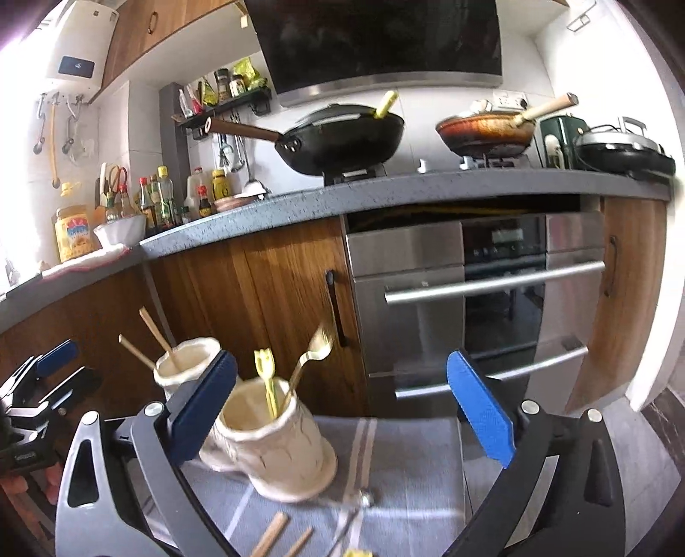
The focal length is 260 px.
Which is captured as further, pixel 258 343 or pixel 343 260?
pixel 258 343

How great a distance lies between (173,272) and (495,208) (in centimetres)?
68.3

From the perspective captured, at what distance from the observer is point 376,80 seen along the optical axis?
0.759 m

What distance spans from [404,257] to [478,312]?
185mm

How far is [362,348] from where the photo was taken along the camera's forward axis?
0.504m

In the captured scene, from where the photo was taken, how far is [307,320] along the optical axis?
0.497 meters

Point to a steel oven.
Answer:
[480, 300]

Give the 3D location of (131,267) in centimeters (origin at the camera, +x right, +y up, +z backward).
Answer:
(-47.5, 3.1, -46.3)

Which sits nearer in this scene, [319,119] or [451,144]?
[319,119]

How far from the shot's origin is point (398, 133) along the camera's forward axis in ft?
1.927

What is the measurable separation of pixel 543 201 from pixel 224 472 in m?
0.700

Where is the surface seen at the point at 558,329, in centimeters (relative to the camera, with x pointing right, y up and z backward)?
(49.6, -10.9, -43.8)

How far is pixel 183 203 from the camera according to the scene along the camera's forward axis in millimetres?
921

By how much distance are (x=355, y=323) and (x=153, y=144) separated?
3.684 feet

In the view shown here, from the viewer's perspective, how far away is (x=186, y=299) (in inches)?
20.53

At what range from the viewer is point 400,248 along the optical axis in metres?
0.435

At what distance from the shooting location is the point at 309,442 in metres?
0.202
